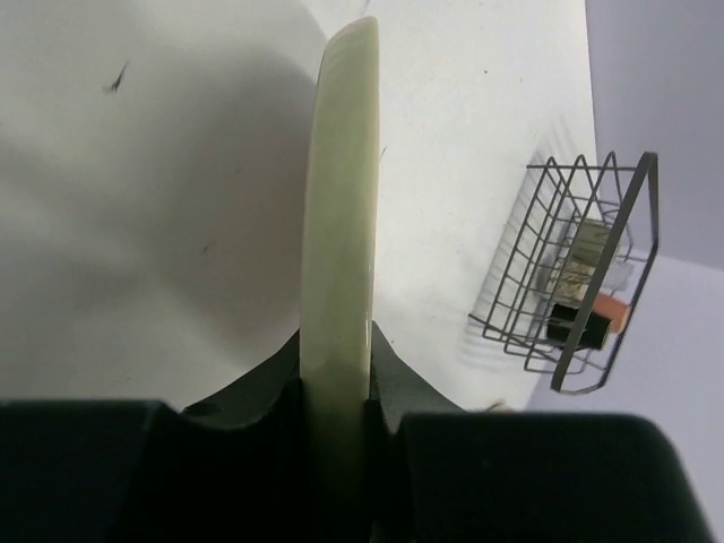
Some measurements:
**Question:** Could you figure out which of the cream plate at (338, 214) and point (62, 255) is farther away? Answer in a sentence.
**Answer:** Point (62, 255) is further away.

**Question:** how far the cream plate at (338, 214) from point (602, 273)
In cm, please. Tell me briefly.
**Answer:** 38.5 cm

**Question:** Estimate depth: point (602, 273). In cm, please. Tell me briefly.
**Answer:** Roughly 40.4 cm.

